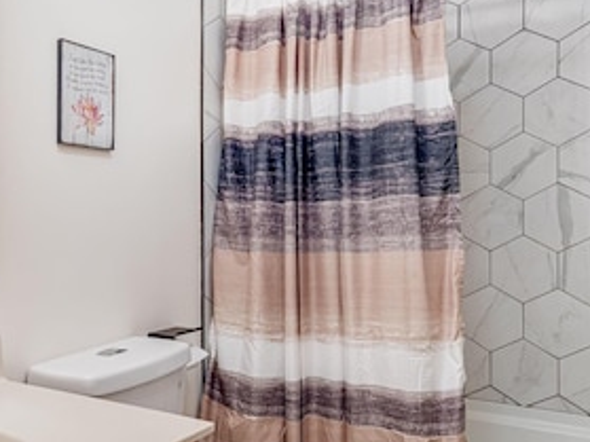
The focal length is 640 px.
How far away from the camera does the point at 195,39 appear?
6.90 feet

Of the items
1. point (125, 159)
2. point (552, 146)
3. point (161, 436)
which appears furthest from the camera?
point (552, 146)

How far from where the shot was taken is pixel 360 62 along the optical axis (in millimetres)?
1971

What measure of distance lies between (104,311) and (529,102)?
1830 mm

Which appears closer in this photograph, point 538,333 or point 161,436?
point 161,436

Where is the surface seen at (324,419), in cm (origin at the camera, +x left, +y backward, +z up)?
(-8, -202, -61)

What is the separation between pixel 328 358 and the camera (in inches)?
79.2

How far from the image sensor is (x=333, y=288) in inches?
78.4

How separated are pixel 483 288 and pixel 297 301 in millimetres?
983

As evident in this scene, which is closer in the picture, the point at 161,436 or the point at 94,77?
the point at 161,436

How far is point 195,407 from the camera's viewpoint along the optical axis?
206 centimetres

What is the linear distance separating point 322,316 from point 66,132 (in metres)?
0.97

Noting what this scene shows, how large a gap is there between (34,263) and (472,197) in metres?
1.84

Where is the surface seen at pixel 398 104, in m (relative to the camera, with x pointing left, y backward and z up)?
(-0.28, -1.91, 0.33)

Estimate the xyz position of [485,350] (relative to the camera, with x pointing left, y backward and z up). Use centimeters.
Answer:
(-71, -269, -50)

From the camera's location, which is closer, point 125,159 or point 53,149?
point 53,149

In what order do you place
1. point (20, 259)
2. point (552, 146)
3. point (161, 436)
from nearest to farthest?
1. point (161, 436)
2. point (20, 259)
3. point (552, 146)

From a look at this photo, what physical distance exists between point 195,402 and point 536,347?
52.7 inches

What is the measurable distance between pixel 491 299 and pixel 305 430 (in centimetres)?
103

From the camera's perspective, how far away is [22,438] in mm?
966

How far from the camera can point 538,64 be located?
2.63 meters

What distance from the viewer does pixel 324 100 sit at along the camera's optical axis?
202 cm

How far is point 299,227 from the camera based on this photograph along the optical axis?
2036 millimetres
